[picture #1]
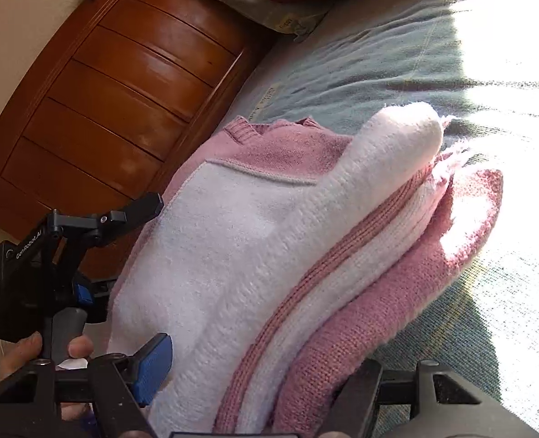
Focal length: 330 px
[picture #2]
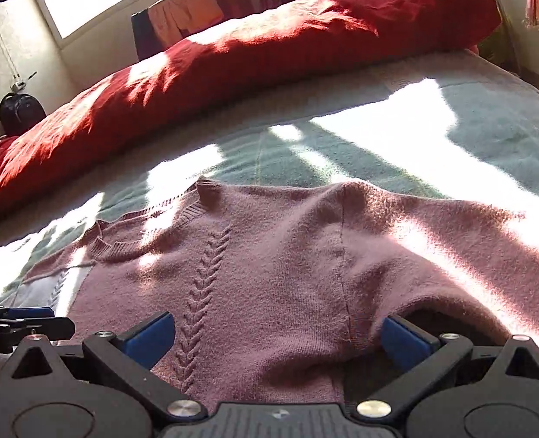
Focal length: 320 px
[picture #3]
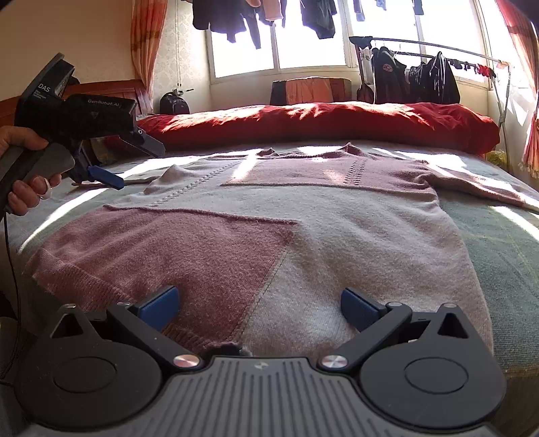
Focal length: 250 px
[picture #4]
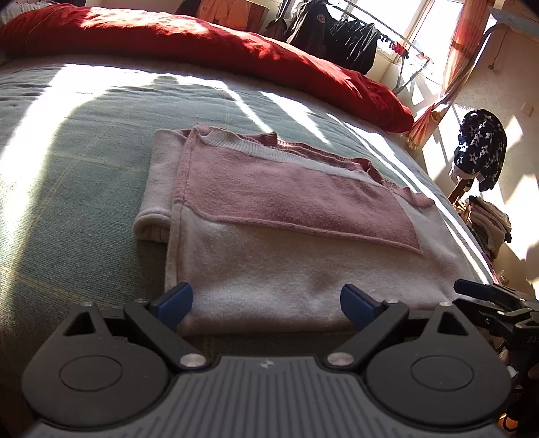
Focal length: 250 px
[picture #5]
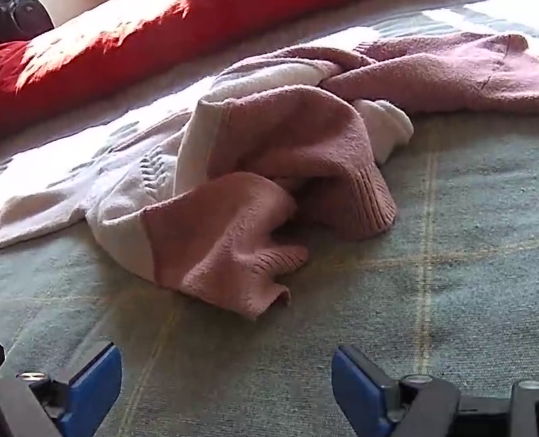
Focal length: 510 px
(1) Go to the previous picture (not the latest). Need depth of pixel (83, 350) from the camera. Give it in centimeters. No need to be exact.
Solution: 5 centimeters.
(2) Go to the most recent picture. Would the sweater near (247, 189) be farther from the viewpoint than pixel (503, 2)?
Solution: nope
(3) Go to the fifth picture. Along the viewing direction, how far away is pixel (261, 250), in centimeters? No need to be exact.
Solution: Roughly 30 centimeters from the viewpoint.
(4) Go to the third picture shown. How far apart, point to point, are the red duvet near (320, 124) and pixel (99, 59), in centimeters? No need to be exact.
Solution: roughly 162 centimeters
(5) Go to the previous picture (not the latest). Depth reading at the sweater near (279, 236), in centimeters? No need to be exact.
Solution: I'd estimate 22 centimeters.
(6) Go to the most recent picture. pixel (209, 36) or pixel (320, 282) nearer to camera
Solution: pixel (320, 282)
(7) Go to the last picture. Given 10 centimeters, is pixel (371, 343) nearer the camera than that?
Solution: nope
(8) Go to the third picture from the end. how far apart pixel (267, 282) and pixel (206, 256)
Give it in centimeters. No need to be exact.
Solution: Close to 6 centimeters.
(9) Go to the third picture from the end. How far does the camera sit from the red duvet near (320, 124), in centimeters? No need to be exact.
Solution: Roughly 78 centimeters from the viewpoint.
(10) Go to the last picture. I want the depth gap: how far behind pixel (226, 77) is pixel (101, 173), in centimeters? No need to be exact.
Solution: Approximately 18 centimeters.
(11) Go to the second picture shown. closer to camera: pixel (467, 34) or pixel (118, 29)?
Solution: Closer: pixel (467, 34)
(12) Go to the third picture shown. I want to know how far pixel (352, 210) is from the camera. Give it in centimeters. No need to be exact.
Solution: I'd estimate 23 centimeters.
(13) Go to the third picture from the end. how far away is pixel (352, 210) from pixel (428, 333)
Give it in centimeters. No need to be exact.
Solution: They're about 18 centimeters apart.
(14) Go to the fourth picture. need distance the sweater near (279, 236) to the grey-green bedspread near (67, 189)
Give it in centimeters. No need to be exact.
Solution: Just about 20 centimeters.
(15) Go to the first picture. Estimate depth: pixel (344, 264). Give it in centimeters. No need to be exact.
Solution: Somewhere near 10 centimeters.
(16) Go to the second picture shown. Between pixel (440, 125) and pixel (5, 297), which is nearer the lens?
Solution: Pixel (440, 125) is closest.
